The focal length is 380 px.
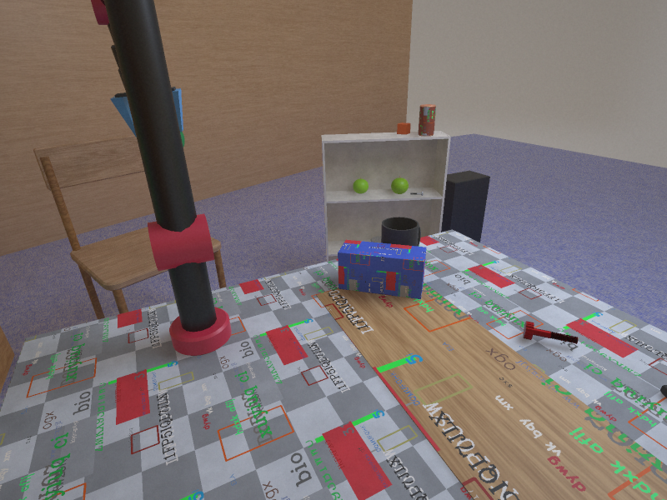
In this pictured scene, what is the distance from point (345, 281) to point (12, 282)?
7.791 ft

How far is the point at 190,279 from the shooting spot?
1.891 feet

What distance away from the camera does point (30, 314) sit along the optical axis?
1915 millimetres

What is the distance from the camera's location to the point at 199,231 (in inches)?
21.81

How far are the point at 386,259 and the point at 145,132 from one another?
1.462 ft

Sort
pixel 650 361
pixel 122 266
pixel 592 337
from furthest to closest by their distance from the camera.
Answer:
pixel 122 266 > pixel 592 337 > pixel 650 361

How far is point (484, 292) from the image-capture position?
0.763m

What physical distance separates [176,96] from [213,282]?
4.671ft

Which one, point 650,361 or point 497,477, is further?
point 650,361

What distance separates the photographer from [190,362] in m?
0.604

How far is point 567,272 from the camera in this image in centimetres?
214.1

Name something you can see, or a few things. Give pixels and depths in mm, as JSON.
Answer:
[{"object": "box", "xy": [382, 268], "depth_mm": 736}, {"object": "bolt", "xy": [532, 332], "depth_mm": 614}]

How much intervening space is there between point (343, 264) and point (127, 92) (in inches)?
17.77

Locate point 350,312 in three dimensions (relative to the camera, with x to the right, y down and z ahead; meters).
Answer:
(0.032, 0.115, 0.710)

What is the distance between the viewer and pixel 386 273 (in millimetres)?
738

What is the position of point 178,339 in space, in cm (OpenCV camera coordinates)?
(-24.5, 14.1, 60.5)

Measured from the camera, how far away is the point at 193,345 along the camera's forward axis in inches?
23.73

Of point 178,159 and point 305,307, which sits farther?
point 305,307
